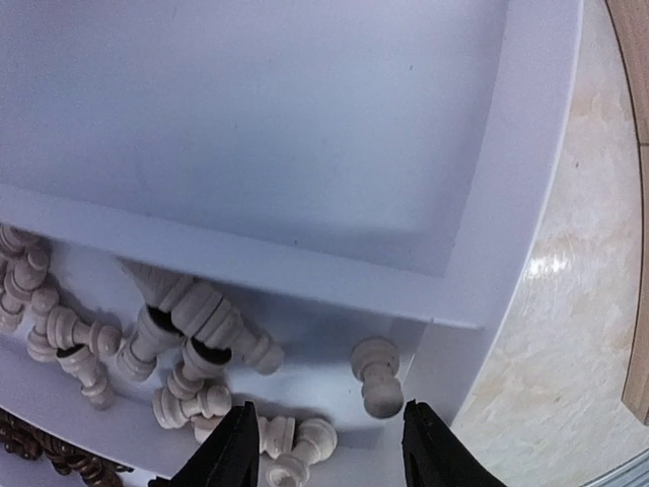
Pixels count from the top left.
Estimate the camera's range to the point at (290, 230). Report lengths in m. Round it. Leave out the unit. -> 0.10
From where this photo was taken, how far away is the point at (614, 383) (m)? Round it. Leave out the unit. -> 0.13
Between the point at (615, 93) and the point at (373, 179), how far is it (m)? Round it. Leave out the unit. -> 0.10
ok so the point at (373, 179) and the point at (312, 398), which one is further away from the camera in this shot -> point at (312, 398)
